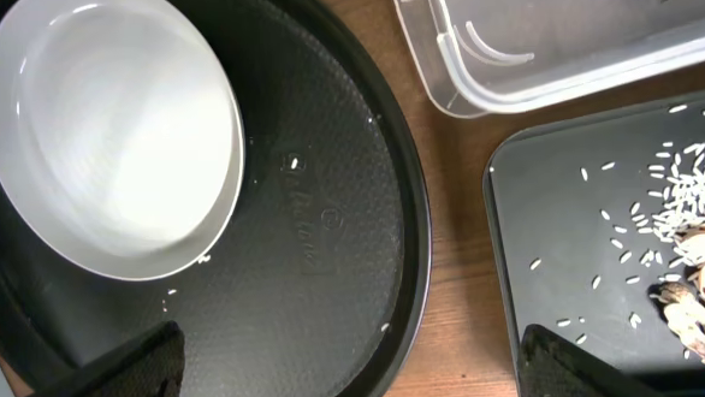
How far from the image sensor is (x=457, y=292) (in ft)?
0.79

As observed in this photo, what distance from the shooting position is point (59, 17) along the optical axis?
0.23m

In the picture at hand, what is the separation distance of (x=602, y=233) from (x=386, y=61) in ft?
0.50

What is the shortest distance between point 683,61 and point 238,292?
0.26m

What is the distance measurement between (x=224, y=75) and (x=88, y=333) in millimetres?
238

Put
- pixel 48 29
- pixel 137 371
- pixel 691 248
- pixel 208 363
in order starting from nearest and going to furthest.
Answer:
pixel 137 371 → pixel 691 248 → pixel 48 29 → pixel 208 363

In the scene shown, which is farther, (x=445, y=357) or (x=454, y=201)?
(x=445, y=357)

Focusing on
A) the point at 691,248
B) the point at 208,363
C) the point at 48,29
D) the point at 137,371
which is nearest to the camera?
the point at 137,371

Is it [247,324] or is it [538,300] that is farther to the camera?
[247,324]

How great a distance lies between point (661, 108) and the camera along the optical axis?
7.77 inches

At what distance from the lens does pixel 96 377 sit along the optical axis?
6.5 centimetres

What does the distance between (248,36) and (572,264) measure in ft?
0.75

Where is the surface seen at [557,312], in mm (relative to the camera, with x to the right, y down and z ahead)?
(121, 67, 230)

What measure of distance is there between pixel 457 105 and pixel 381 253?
0.10 m

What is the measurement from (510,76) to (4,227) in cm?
37.6

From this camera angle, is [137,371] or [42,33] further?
[42,33]

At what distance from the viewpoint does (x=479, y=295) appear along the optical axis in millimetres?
239

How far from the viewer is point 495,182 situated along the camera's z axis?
8.70 inches

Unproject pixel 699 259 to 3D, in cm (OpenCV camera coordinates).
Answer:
(18.5, 3.2, 20.7)

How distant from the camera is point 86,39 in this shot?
0.24 m

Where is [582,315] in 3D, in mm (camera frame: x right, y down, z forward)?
(135, 69, 227)

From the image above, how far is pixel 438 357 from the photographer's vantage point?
25.4cm

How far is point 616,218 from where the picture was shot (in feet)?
0.69
